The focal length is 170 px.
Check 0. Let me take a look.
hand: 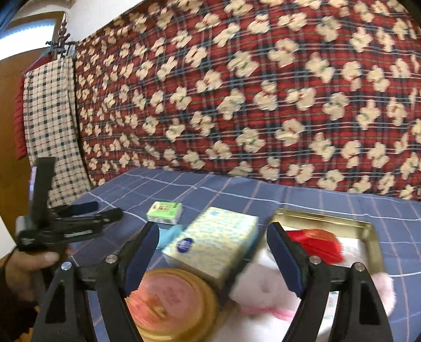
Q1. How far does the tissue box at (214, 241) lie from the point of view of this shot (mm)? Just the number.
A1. 220

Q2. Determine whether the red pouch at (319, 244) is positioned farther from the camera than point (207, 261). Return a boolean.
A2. False

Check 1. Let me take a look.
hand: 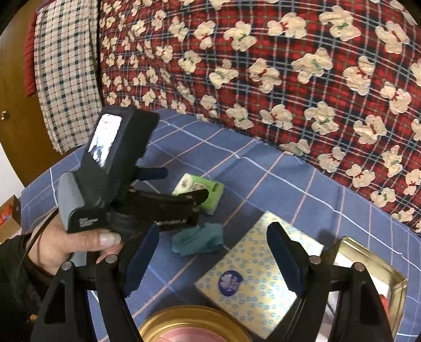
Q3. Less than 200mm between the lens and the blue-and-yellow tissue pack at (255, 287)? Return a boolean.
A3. True

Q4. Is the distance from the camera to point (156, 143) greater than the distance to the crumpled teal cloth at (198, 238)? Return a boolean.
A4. True

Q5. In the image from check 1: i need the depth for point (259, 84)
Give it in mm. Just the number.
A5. 325

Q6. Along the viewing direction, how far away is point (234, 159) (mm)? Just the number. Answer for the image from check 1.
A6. 366

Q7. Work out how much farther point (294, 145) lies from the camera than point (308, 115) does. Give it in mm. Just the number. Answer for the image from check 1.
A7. 67

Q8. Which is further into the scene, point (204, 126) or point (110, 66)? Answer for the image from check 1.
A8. point (110, 66)

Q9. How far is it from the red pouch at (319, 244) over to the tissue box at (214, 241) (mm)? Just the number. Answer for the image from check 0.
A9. 136

